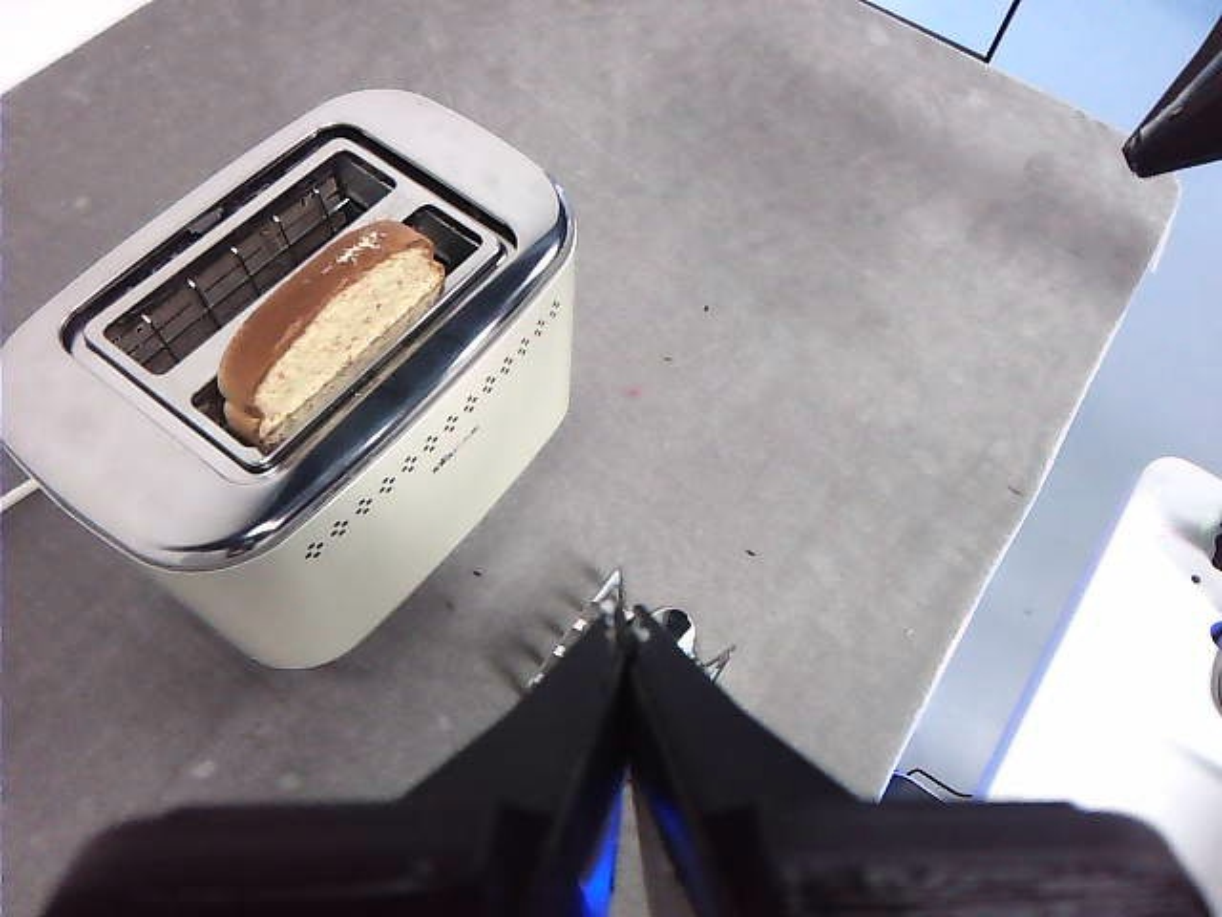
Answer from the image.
* **length (the bread near x=367, y=287):** 10.4 centimetres
* **sensor-to-toaster near x=294, y=543 distance:** 34.7 centimetres
* **real distance the bread near x=367, y=287 to the toaster near x=294, y=543:** 10.6 centimetres
